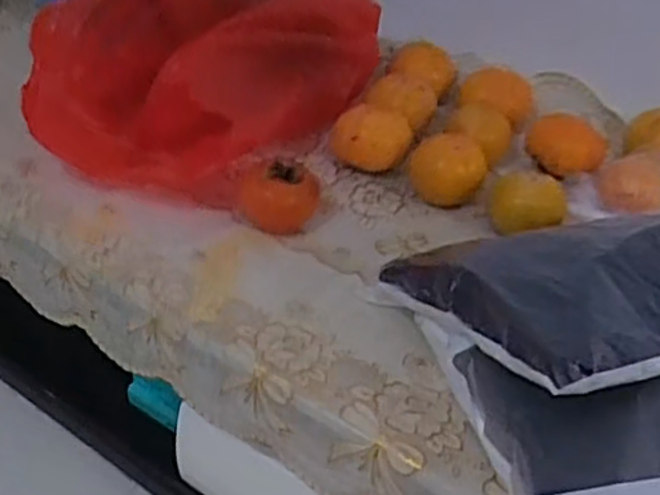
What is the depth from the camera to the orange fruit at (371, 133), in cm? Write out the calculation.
Edge pixels: (328, 137), (414, 137)
True size across the line of sight ≈ 10.8 cm
Size in the image = 414 - 328 = 86 px
Focal length ≈ 780 px
Depth = focal length · true size / size in the image = 780 · 10.8 / 86 = 98.0 cm
